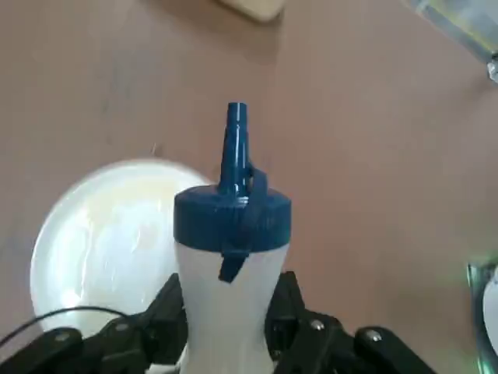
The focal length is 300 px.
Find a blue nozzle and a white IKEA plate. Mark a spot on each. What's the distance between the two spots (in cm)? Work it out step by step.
Blue nozzle: pixel (236, 167), depth ≈ 11.6 cm
White IKEA plate: pixel (104, 253), depth ≈ 26.6 cm
Gap across the image ≈ 14.0 cm
Depth gap = 26.6 − 11.6 = 15.0 cm
Total distance = √(gap across the image² + depth gap²) = √(14.0² + 15.0²) = 20.5 cm
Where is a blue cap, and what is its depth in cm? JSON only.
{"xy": [234, 218], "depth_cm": 10.2}
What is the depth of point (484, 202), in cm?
59.8
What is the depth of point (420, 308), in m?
0.433
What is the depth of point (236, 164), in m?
0.116
